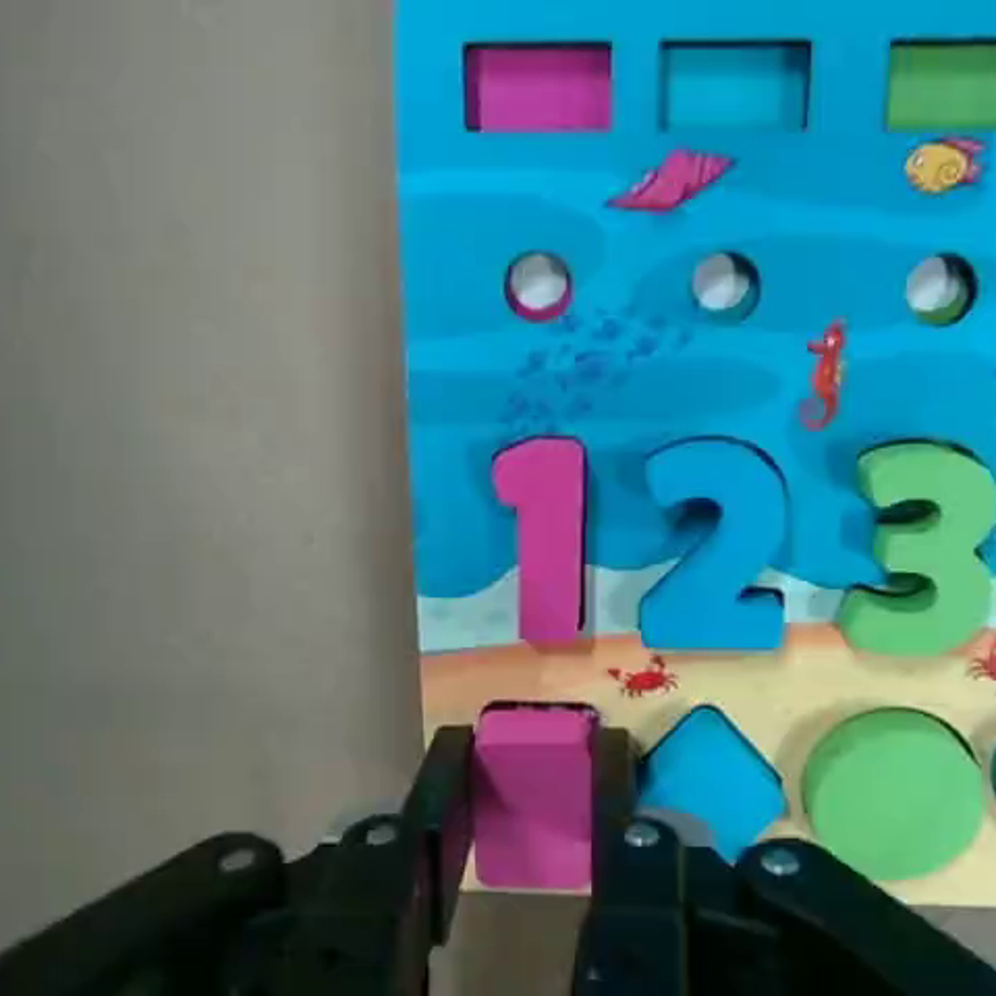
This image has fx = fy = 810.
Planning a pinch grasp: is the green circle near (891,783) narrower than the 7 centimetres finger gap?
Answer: yes
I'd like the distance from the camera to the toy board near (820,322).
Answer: about 14.1 centimetres
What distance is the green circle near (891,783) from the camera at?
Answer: about 15.5 centimetres
